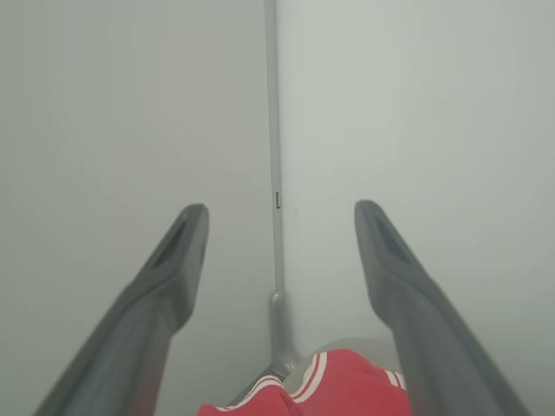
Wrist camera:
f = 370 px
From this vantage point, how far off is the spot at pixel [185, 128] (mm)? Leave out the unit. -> 558
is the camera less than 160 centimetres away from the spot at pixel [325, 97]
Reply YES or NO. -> YES
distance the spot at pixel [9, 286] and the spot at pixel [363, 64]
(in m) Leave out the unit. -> 0.579
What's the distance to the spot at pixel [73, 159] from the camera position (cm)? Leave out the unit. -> 43.1
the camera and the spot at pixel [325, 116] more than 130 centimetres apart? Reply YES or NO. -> NO
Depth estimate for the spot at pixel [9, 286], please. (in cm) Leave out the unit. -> 40.0
